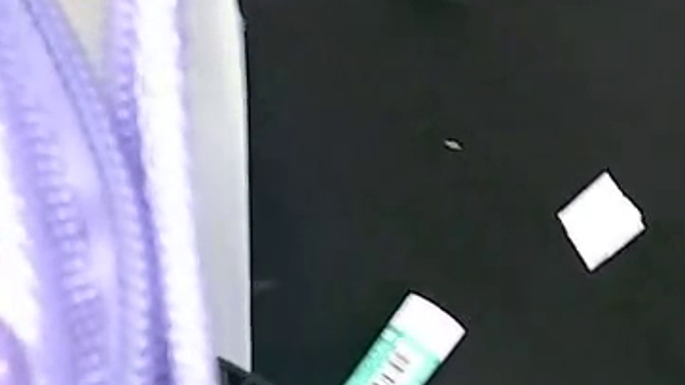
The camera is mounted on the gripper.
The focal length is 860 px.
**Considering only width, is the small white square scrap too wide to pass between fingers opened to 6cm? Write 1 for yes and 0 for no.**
0

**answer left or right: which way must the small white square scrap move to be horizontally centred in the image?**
left

